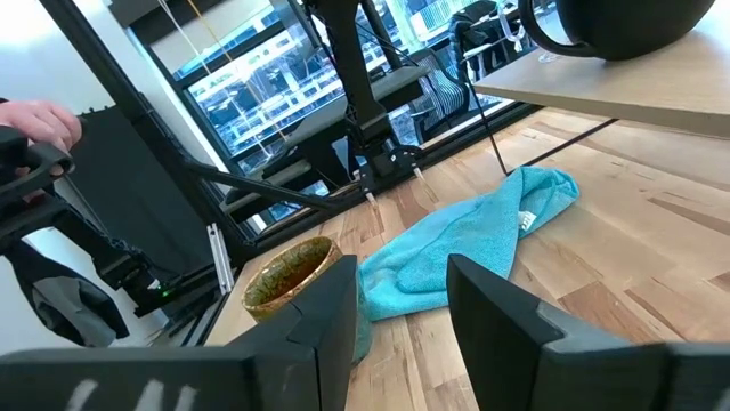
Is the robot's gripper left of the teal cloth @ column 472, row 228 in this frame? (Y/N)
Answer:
Y
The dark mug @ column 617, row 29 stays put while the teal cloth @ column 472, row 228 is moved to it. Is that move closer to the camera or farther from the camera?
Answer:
closer
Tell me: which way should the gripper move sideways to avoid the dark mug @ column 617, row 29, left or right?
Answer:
left
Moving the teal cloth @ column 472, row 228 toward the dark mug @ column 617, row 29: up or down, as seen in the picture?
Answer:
up
